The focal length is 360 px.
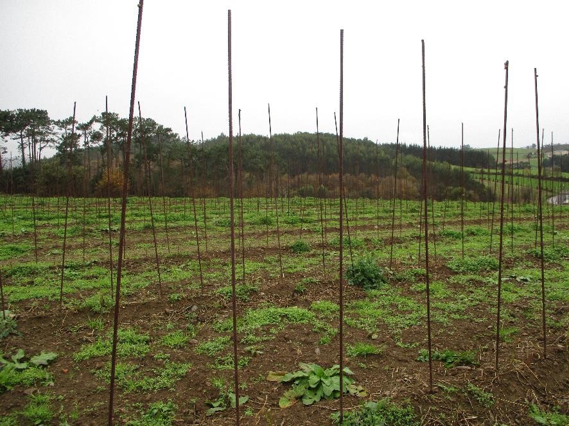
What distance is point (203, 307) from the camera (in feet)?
16.1

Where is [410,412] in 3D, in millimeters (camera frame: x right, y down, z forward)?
(928, 1478, 2637)

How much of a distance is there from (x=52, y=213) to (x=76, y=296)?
31.5 feet

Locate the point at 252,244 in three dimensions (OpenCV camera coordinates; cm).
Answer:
(-85, 84, 939)

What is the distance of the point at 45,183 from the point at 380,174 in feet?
112

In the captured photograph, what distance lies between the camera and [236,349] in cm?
214

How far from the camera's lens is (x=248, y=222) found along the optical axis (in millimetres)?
12680

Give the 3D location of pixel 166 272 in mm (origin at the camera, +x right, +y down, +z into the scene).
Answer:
(-2218, 1112, 6680)

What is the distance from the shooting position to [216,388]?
126 inches

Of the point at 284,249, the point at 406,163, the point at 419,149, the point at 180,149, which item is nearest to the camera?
the point at 284,249

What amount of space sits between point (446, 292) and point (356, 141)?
5252 centimetres

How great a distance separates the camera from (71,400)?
304 centimetres

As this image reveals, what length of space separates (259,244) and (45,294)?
5035 millimetres

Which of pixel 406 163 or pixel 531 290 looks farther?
pixel 406 163

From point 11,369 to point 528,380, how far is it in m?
4.59

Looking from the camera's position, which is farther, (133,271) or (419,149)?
(419,149)

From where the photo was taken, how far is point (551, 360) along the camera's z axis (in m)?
3.37

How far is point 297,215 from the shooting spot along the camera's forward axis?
14.5m

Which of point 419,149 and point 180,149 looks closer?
point 180,149

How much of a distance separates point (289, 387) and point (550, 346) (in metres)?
2.71

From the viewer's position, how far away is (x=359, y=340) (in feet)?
13.5

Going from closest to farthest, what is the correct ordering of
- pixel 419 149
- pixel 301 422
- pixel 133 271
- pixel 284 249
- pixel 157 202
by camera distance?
pixel 301 422, pixel 133 271, pixel 284 249, pixel 157 202, pixel 419 149

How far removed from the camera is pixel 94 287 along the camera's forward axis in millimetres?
5793
